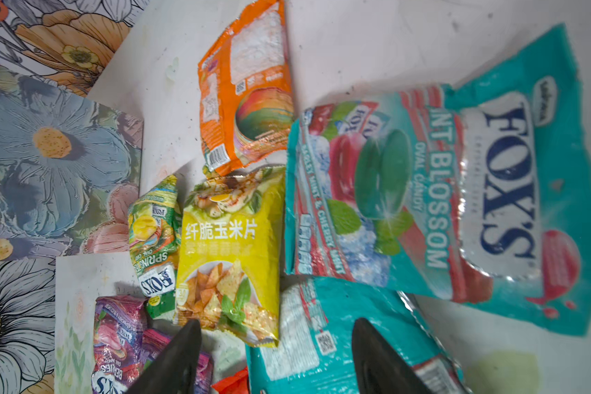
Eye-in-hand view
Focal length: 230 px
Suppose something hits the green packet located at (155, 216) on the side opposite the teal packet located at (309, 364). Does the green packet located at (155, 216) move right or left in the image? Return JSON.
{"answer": "right"}
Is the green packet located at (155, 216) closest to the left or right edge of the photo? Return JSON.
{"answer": "left"}
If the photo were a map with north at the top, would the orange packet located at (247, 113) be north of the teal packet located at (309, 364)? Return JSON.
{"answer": "yes"}
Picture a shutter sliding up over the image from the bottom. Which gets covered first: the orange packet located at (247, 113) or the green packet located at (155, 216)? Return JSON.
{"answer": "the green packet"}
